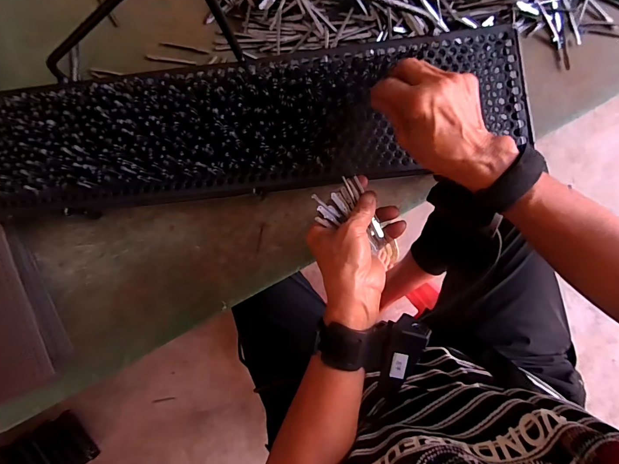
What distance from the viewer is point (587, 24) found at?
1.396ft

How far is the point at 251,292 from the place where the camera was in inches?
17.37

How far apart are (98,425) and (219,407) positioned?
0.334 metres

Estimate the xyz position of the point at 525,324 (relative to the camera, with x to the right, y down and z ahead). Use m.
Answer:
(0.284, 0.121, 0.456)

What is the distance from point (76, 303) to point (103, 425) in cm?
75.6

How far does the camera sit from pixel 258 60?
0.458 m

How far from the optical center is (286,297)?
51.5 centimetres

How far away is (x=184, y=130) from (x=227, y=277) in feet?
0.594

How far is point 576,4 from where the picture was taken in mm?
423

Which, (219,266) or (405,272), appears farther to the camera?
(405,272)

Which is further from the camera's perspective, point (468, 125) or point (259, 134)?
point (259, 134)

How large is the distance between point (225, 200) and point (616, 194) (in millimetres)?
1103

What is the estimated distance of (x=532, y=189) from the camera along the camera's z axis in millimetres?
280

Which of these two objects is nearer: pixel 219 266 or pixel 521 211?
pixel 521 211

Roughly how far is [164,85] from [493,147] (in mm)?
337

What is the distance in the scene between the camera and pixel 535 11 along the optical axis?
0.419 m

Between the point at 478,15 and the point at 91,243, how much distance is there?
579 mm

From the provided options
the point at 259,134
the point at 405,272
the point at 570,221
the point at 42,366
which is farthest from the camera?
the point at 405,272

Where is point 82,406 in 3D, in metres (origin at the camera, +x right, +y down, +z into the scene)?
(-0.631, 0.483, 0.994)

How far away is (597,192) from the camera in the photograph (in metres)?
0.955

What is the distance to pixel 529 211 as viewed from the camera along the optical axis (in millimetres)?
288

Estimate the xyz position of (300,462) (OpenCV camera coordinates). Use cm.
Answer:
(-0.8, 18.6, 28.8)

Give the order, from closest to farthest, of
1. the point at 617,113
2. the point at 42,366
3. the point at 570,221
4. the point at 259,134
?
the point at 570,221
the point at 259,134
the point at 42,366
the point at 617,113
